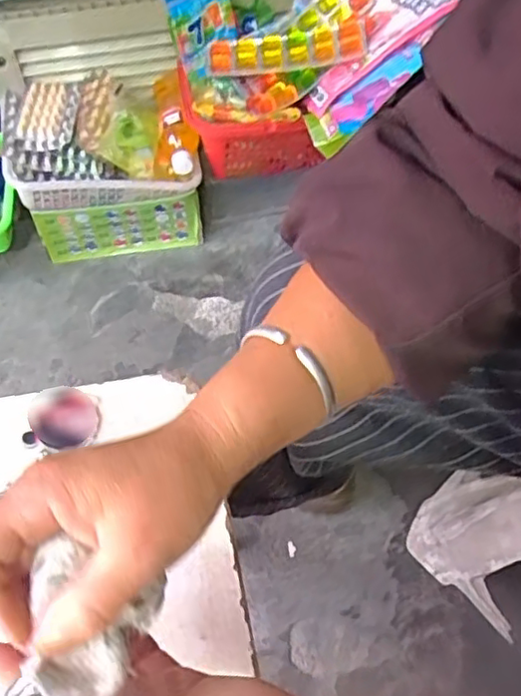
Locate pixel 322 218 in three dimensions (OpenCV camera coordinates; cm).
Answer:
(2.9, -6.0, 31.8)

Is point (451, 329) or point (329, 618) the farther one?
point (329, 618)

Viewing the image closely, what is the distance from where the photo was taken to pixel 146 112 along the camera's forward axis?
0.970 meters

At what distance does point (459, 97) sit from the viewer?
29.5 cm

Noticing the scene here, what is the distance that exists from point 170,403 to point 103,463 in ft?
0.527

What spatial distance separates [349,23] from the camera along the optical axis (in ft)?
2.997

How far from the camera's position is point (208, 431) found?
272 mm

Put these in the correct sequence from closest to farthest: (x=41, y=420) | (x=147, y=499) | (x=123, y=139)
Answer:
(x=147, y=499) < (x=41, y=420) < (x=123, y=139)

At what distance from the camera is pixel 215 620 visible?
1.099ft

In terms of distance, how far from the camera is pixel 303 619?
721 mm

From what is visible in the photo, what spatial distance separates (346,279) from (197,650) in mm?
209

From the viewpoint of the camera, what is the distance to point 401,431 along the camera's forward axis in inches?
17.79

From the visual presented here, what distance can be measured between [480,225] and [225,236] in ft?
2.428

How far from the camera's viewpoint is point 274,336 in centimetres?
30.9

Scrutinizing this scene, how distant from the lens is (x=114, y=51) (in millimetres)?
948

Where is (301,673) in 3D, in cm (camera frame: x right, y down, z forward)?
(4.7, 37.4, 68.9)

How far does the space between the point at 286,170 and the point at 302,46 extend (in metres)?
0.155

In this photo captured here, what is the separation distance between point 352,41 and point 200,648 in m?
0.799

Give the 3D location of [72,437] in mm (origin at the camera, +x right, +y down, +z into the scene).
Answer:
(-120, 58, 394)

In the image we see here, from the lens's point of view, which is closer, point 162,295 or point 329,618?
point 329,618

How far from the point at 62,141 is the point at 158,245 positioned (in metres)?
0.200

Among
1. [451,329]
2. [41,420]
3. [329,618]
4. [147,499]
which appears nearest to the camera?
[147,499]

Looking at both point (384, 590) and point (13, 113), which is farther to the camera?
point (13, 113)
